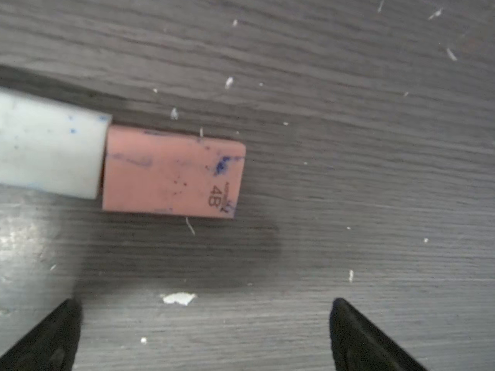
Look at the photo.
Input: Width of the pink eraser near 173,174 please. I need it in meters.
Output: 0.025
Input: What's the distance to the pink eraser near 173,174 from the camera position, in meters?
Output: 0.083
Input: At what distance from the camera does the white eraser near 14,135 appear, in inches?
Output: 2.9
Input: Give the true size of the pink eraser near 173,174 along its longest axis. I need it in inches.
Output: 1.7
